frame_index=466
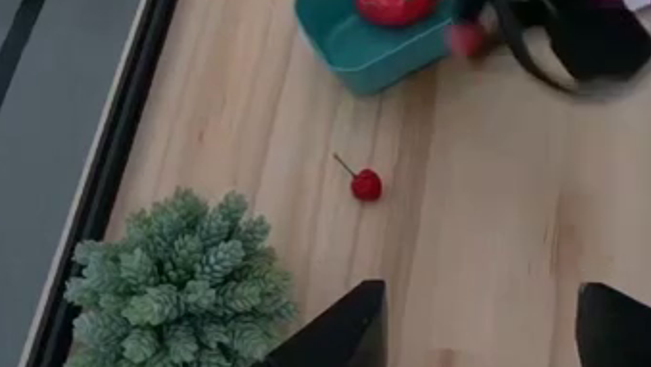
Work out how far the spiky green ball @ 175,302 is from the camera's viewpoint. 38.5cm
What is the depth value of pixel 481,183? 49.9cm
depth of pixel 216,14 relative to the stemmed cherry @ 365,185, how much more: 12.5cm
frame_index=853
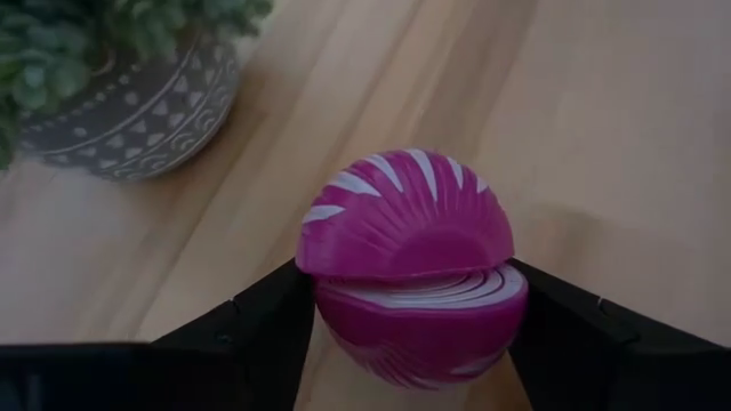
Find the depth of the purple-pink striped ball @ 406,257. 7.9cm
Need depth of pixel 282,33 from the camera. 17.6cm
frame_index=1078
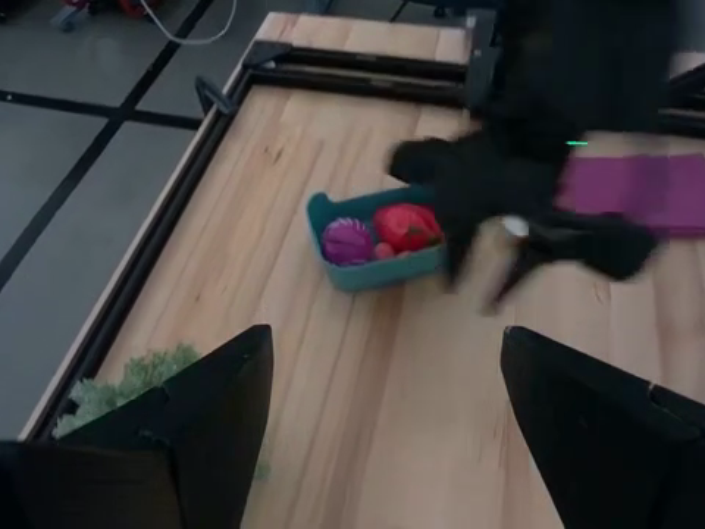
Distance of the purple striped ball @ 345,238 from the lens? 47.4cm
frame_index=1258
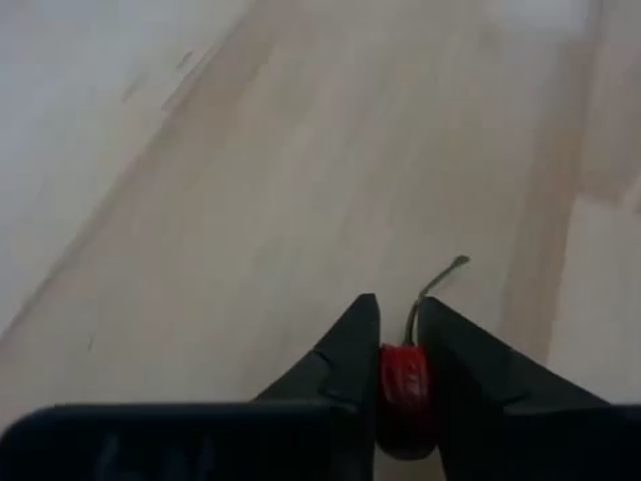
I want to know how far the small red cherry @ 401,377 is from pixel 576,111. 11.9cm
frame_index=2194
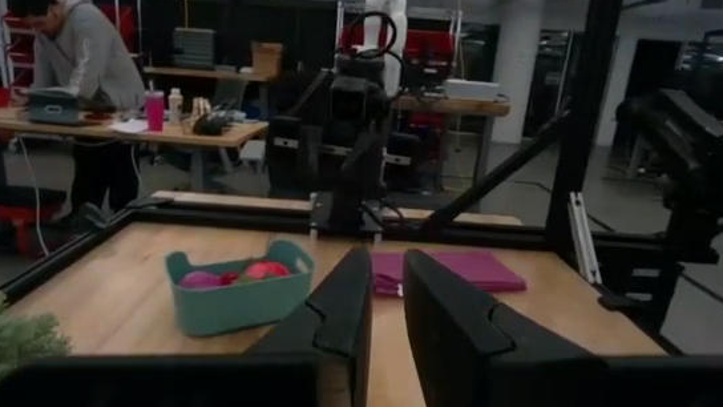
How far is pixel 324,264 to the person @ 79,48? 213.6cm
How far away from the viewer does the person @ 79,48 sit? 204.8cm
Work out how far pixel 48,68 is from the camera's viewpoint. 217.4cm
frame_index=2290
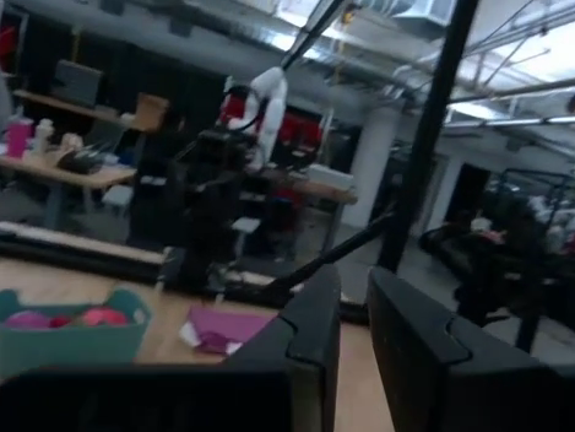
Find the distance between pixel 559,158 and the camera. 445.1cm
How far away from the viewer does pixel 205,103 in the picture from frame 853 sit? 13.1cm
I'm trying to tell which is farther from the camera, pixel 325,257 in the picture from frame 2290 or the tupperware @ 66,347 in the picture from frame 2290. Pixel 325,257 in the picture from frame 2290
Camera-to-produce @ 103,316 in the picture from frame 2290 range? 48.6cm
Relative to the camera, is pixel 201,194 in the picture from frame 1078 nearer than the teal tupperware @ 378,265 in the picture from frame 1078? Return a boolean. False
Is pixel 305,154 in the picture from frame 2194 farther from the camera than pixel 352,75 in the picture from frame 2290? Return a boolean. False
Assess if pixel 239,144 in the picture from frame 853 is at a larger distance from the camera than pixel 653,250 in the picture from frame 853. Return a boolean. True
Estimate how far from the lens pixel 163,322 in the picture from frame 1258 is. 11.9cm
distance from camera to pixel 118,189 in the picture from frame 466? 58.1cm
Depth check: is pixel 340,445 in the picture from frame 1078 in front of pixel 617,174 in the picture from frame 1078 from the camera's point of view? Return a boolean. True
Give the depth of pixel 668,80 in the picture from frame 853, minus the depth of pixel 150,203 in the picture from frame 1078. -152.2cm
